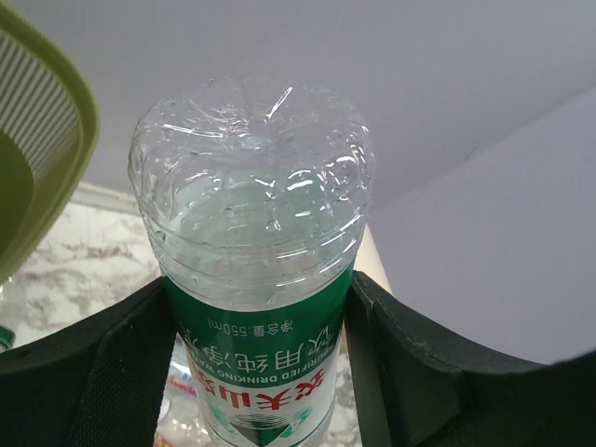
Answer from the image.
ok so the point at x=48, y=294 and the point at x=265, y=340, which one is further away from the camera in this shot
The point at x=48, y=294
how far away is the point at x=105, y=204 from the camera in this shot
614 mm
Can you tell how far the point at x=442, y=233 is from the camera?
888 mm
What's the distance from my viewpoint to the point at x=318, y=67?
527 mm
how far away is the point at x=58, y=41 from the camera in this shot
400 mm
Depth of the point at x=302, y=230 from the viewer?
94 mm
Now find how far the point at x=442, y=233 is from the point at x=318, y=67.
513 mm
